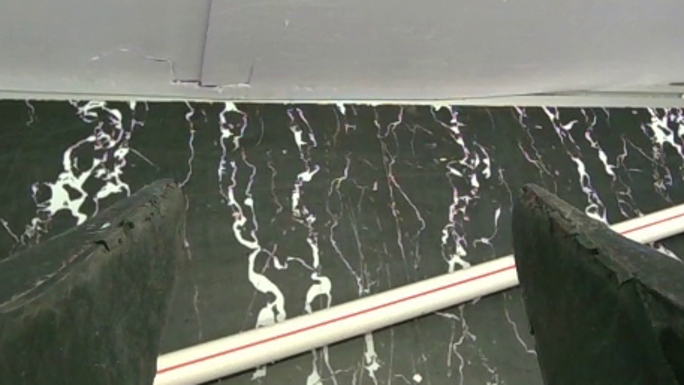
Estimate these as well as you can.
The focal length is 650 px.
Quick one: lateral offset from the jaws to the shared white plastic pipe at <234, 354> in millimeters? left 82
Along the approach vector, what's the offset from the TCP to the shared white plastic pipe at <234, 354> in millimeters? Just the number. 79
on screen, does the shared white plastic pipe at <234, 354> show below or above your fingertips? below
